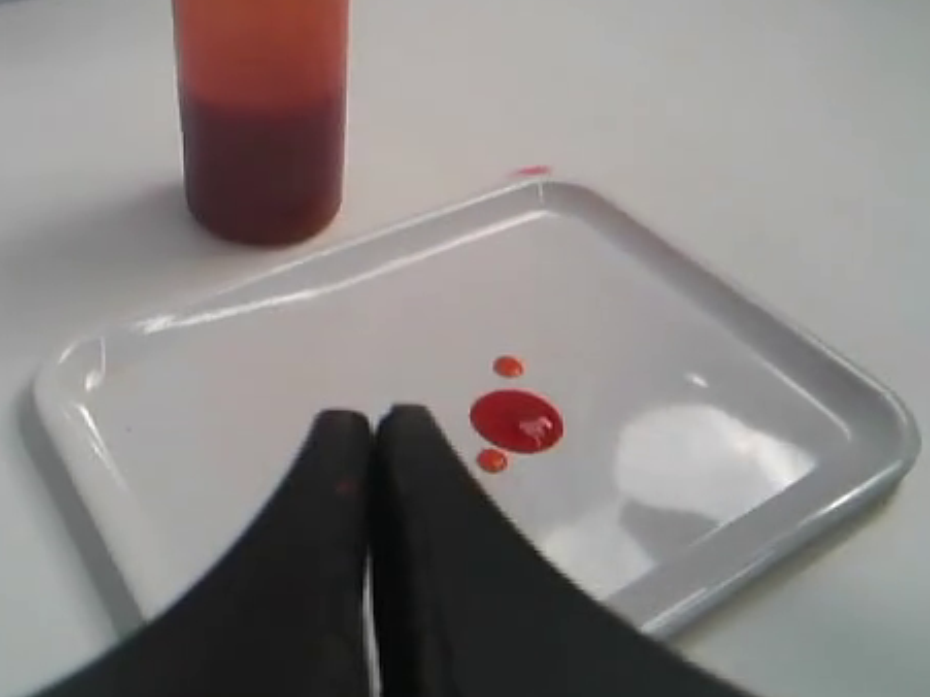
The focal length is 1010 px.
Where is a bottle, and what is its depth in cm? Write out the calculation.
Location: (260, 31)
Edges: (174, 24), (347, 24)
Apparent size = 347 − 174 = 173 px
Physical size ≈ 6.5 cm
Distance = focal length × physical size ÷ apparent size = 1010 × 6.5 ÷ 173 = 37.9 cm
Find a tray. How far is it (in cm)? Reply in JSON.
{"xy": [71, 421], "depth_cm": 33.6}
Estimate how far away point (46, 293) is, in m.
0.397
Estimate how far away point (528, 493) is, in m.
0.330
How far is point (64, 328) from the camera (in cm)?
38.2
